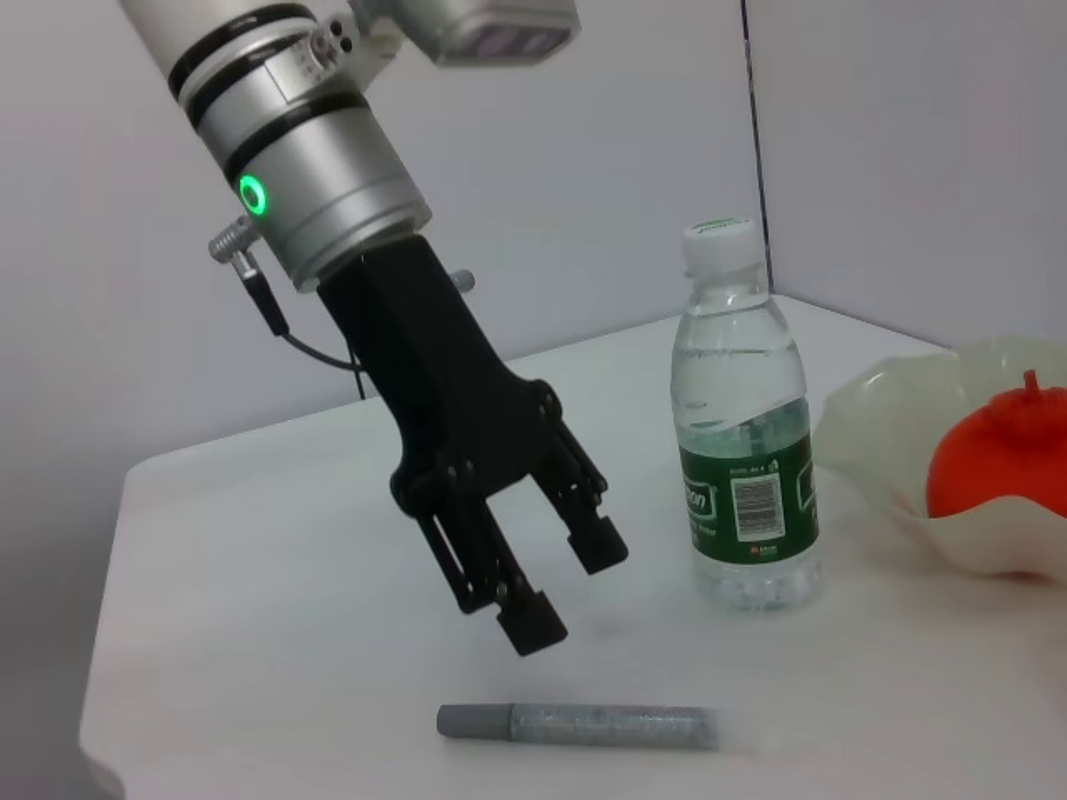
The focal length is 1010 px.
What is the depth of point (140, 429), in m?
0.83
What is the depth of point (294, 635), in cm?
52.5
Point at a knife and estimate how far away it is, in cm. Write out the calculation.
Position in the image: (576, 725)
Edges: (435, 721), (715, 729)
Size in the image = sqrt((715 - 435)^2 + (729 - 721)^2) = 280 px
Physical size: about 11.4 cm
Distance from the camera = focal length * physical size / size in the image = 1010 * 11.4 / 280 = 41.1 cm
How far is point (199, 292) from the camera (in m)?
0.81
